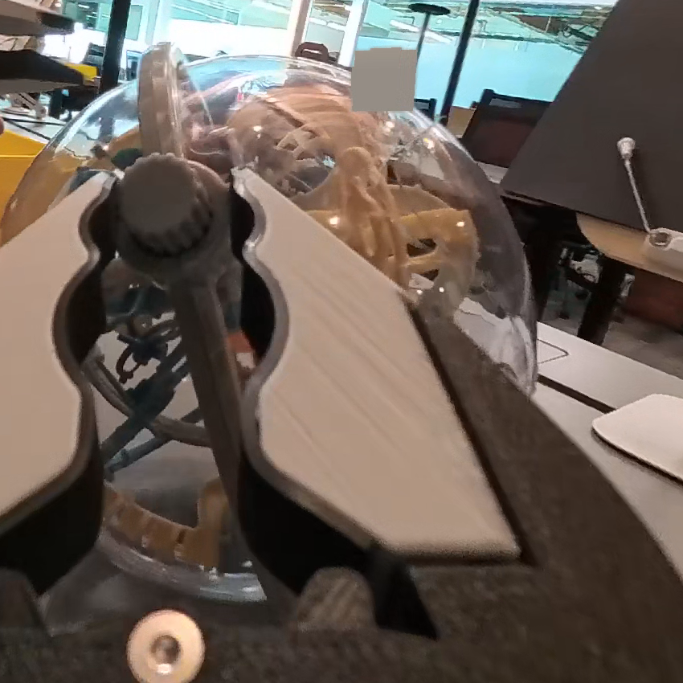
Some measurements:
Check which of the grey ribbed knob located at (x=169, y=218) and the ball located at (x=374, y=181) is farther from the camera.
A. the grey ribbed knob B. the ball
B
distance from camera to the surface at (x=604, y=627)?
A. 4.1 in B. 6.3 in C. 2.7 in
C
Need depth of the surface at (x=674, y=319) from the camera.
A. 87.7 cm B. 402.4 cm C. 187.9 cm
B
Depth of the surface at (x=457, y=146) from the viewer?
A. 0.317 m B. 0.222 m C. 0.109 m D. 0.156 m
B
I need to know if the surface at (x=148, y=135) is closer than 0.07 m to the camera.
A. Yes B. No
B
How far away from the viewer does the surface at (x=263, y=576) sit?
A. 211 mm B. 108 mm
A
